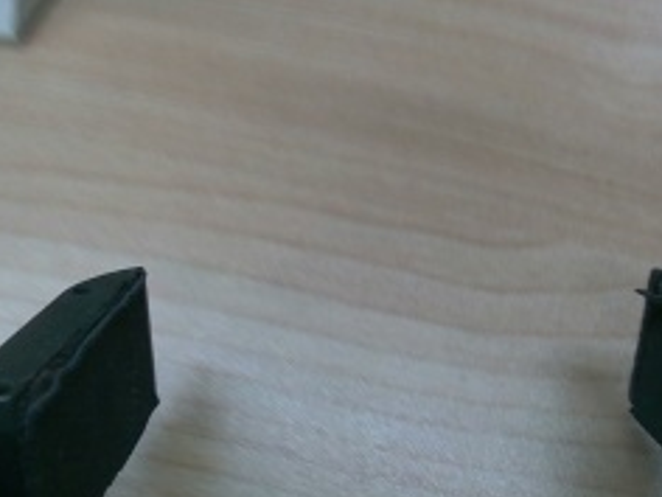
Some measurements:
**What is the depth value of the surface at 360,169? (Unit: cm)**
13.4

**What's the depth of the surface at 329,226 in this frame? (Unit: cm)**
12.8

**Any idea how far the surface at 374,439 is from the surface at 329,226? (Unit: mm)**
45

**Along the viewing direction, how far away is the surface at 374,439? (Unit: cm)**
10.7

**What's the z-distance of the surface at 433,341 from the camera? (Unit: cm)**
11.5

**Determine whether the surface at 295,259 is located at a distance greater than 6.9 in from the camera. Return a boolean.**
false

